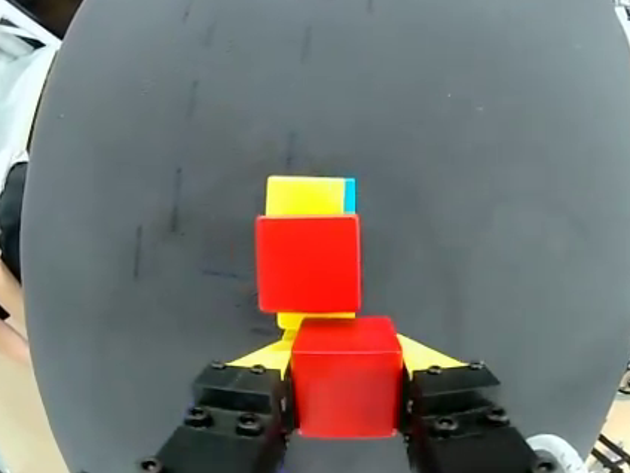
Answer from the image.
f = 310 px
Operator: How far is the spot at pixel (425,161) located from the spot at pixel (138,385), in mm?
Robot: 300
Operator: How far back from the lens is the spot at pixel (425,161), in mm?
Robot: 206
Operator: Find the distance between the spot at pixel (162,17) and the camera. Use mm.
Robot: 213
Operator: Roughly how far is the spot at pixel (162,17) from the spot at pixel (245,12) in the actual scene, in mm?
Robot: 87
